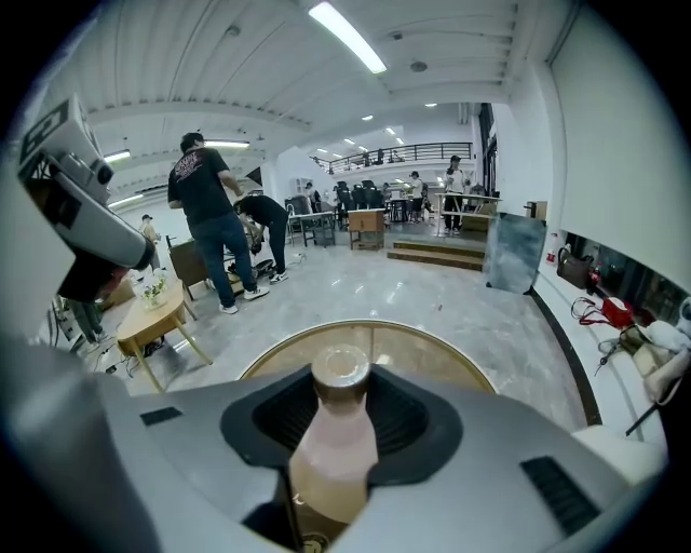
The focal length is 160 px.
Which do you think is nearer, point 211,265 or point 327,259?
point 211,265

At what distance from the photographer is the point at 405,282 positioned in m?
1.722

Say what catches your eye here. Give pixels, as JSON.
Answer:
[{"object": "round glass table", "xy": [433, 352]}, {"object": "small container", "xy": [337, 432]}]

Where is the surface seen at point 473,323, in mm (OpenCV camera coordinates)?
(958, 302, 1020)

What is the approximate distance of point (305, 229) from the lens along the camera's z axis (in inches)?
157.31

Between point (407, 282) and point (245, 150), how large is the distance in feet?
16.443

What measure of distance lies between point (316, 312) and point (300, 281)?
0.756 m

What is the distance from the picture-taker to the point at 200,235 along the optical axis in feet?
3.610

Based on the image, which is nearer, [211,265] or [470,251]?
[211,265]

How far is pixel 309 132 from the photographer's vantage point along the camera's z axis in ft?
9.406

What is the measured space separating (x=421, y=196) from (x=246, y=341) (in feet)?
17.517

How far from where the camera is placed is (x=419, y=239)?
8.800 ft

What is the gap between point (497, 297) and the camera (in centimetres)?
125.9

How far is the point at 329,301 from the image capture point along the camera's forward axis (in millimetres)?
1496

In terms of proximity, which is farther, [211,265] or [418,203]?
[418,203]

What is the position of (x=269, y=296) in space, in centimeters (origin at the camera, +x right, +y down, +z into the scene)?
(-82.1, 14.7, 168.4)

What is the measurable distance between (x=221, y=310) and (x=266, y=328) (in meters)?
0.671

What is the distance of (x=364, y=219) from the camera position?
2802mm
